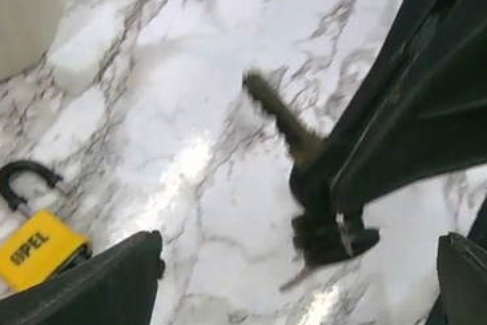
Q: left shift needed to align gripper with the padlock near (43,248)? (yes/no)
A: Yes
Q: If the end effector travels 40 mm straight along where it's pointed, does it stop short of the padlock near (43,248)? (yes/no)
A: Yes
